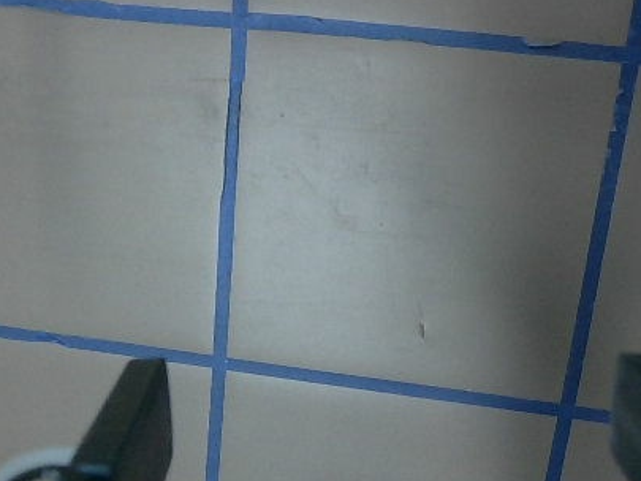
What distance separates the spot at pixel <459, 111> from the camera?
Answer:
45.4 cm
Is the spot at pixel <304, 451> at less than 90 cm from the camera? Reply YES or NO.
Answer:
YES
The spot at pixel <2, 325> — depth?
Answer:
54.4 cm
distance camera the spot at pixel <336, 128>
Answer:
46.8 cm
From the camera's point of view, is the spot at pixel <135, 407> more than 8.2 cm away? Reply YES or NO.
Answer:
YES
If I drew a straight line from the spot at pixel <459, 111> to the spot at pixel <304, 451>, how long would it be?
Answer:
26.5 cm
